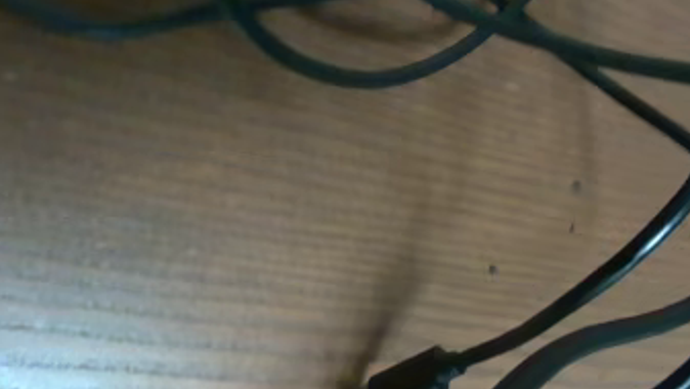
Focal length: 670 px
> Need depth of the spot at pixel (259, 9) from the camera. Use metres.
0.184 metres
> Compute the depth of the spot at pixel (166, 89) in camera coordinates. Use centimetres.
17.5 centimetres
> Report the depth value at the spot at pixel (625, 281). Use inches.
10.1 inches
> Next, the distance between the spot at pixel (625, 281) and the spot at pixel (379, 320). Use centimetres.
11.3 centimetres
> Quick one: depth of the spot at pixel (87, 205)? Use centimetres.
16.9 centimetres
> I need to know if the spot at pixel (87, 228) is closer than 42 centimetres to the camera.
Yes
